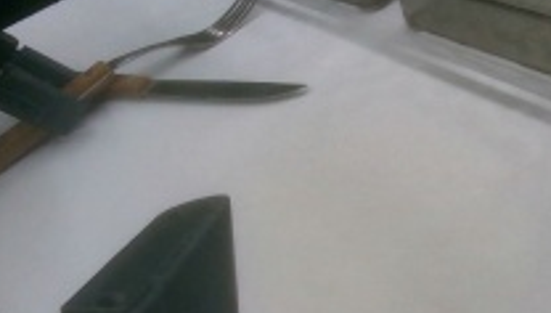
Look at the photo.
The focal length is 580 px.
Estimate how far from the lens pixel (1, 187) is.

approximately 13.5 in

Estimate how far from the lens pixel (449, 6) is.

approximately 10.6 in

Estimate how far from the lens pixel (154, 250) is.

approximately 3.2 in

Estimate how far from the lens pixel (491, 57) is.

approximately 10.6 in

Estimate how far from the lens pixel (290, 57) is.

approximately 13.2 in

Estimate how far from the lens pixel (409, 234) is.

approximately 8.3 in

